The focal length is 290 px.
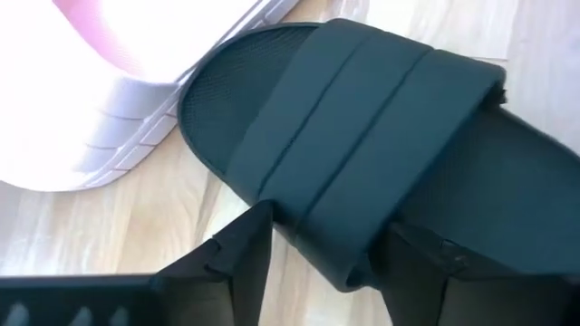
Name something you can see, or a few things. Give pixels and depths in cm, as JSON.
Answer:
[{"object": "sole", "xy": [323, 249], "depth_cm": 9.7}]

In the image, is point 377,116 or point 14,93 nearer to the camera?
point 377,116

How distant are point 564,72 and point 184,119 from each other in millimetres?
175

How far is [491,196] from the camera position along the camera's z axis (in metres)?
0.102

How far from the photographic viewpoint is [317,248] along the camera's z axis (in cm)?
9.8

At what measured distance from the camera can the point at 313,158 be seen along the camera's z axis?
10.2cm

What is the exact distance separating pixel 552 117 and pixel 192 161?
182 millimetres

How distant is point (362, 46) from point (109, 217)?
0.179 meters

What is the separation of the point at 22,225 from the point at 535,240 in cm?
29.0

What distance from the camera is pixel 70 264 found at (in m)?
0.189

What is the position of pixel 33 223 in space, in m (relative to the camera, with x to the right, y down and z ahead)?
(-0.178, 0.040, 0.200)

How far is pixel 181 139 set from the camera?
6.96 inches

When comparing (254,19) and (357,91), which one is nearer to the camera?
(357,91)

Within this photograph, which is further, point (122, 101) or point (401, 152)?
point (122, 101)

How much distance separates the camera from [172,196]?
0.175 meters

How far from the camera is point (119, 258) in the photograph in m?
0.180

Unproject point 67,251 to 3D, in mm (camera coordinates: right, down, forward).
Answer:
(-148, 56, 190)

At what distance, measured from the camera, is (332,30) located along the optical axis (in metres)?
0.112
